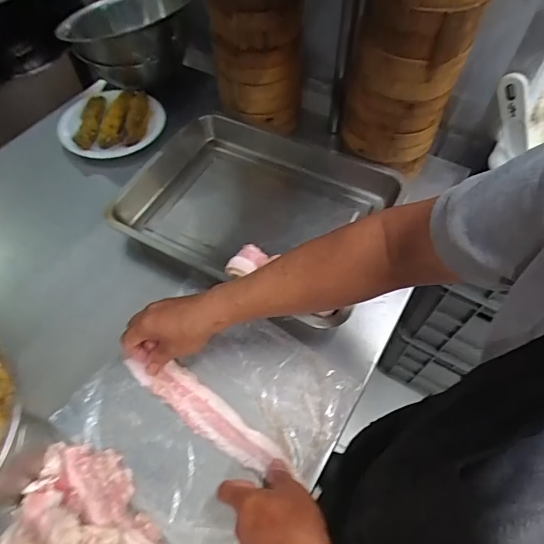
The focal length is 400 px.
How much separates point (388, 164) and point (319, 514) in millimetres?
494

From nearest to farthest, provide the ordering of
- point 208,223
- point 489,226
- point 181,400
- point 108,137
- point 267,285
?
point 489,226 < point 267,285 < point 181,400 < point 208,223 < point 108,137

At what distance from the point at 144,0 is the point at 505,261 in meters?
0.771

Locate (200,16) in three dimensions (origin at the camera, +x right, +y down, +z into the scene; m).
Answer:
(-0.125, -0.444, 0.689)

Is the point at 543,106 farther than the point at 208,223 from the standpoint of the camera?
Yes

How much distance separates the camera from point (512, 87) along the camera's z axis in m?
0.580

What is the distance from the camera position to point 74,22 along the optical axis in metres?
0.676

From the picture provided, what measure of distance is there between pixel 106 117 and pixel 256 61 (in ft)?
0.961

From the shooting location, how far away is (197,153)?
2.265 feet

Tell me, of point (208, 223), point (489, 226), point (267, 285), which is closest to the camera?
point (489, 226)

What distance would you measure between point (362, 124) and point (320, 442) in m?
0.429

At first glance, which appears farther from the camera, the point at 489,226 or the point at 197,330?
the point at 197,330

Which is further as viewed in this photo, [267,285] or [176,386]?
[176,386]

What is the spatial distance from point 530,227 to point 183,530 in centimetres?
42.1

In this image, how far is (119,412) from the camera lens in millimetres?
477

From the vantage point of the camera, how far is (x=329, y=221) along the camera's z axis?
623 millimetres

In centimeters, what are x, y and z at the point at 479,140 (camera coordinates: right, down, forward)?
(36.3, -23.0, 69.3)

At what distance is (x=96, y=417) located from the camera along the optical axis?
46.8 centimetres

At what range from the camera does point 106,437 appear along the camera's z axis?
0.461 m

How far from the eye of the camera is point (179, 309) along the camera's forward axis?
444 millimetres

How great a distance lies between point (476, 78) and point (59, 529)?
0.771m

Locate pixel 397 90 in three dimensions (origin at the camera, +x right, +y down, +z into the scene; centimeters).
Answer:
(16.2, -23.4, 51.2)

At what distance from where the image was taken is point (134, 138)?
687 mm
